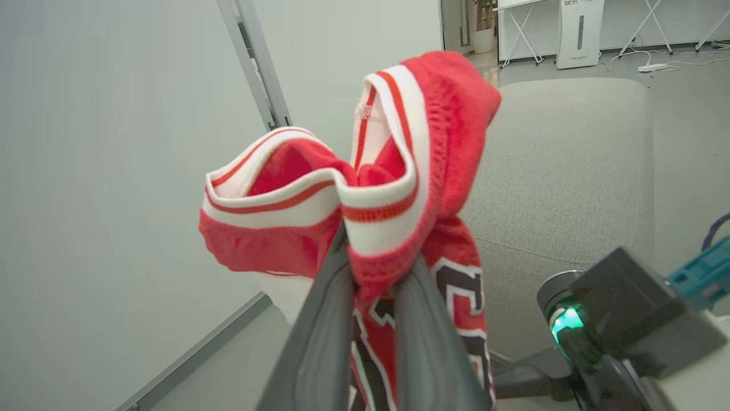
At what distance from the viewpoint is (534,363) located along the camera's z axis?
155 millimetres

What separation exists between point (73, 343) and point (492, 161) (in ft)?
2.868

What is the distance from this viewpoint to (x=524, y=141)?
59.8cm

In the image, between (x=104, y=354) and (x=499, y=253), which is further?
(x=104, y=354)

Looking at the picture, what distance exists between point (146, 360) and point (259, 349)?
0.793ft

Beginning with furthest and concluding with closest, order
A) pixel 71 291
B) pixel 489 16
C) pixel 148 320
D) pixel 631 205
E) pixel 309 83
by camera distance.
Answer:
pixel 489 16
pixel 309 83
pixel 148 320
pixel 71 291
pixel 631 205

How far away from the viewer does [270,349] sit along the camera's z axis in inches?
27.22

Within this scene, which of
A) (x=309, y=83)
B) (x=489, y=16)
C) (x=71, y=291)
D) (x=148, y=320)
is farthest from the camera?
(x=489, y=16)

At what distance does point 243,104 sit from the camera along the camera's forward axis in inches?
26.23

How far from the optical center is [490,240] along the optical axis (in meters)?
0.417

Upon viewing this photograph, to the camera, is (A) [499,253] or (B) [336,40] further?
(B) [336,40]

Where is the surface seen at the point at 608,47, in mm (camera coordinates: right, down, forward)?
(2275, -1412, 2504)

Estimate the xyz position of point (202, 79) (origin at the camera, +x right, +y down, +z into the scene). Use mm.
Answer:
(-351, -254, 588)

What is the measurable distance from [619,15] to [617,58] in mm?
367

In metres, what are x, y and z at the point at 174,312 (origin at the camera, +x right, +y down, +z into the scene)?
(-0.434, 0.260, 0.616)

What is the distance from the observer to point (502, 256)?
1.319ft

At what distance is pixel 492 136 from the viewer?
655 millimetres

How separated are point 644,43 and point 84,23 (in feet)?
12.090

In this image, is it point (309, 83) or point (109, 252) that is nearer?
point (109, 252)

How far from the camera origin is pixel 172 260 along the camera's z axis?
59.8cm

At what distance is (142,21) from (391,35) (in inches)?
30.17

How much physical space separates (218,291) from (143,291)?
16.2cm

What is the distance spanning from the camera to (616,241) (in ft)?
1.146
